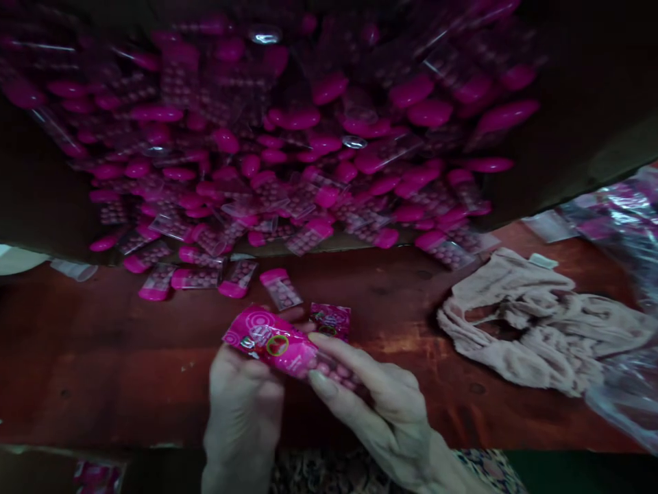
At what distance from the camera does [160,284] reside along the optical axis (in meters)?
0.272

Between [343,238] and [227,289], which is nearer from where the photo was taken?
[227,289]

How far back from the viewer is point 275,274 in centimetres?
28.9

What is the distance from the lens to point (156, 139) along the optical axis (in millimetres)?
206

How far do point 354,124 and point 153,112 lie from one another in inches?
8.97

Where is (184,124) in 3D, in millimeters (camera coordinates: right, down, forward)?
(-183, -209, 243)

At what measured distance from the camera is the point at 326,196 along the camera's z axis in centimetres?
27.3

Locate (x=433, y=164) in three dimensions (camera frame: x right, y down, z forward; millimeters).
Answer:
(120, -130, 286)

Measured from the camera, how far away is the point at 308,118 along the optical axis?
0.252m

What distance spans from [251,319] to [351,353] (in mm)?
77

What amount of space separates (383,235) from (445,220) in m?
0.079

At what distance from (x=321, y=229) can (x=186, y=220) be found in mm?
220

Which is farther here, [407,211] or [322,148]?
[407,211]

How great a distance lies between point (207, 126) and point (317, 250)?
0.844 feet

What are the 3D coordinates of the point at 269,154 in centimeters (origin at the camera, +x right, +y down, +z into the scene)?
(-7.9, -16.5, 27.9)

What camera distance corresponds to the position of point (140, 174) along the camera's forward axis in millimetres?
232

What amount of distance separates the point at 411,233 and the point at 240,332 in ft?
0.907

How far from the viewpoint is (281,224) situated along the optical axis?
1.046 feet

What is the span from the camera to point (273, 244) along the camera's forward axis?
0.310 m

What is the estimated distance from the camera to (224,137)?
239mm
